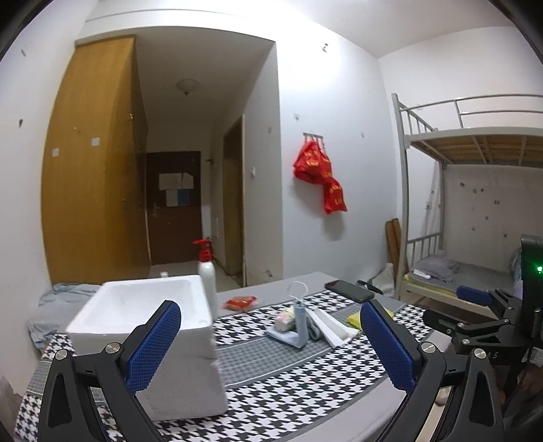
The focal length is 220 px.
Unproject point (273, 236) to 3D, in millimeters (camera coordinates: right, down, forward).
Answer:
(13, 122, 1754)

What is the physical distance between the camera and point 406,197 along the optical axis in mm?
1300

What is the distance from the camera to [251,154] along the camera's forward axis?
2.08 m

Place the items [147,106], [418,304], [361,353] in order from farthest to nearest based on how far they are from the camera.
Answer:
[147,106] → [418,304] → [361,353]

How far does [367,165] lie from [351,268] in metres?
1.05

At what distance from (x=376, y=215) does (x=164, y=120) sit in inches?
142.89

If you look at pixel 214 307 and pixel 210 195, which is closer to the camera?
pixel 214 307

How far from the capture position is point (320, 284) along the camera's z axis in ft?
2.33

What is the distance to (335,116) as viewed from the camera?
5.897 feet

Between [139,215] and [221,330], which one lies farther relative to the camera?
[139,215]

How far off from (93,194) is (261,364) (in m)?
1.46

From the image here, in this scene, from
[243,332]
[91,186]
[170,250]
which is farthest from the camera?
[170,250]

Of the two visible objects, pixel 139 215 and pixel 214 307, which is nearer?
pixel 214 307

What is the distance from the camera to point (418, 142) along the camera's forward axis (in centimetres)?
123.7

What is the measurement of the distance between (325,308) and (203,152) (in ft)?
12.75

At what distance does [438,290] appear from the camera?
3.617 ft

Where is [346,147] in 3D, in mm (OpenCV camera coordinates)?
(707, -705, 1878)

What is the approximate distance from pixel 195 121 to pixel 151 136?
86.0cm

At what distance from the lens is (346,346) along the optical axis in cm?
36.0

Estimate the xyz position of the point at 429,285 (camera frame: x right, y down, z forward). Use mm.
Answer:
(1118, 429, 1177)

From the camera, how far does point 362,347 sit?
13.56 inches

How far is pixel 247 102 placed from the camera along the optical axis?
2.13 m

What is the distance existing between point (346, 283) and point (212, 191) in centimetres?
335.4
